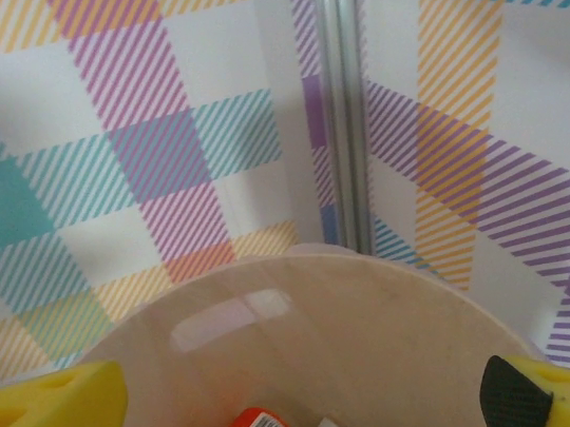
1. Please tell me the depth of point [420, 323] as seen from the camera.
25.8 cm.
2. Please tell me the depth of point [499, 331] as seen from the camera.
20.7 cm.
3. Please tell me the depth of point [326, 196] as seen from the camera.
55.5 cm.
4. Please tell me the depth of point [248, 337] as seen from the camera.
30.4 cm.
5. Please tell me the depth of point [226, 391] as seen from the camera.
31.5 cm.
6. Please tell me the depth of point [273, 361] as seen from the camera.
31.7 cm.
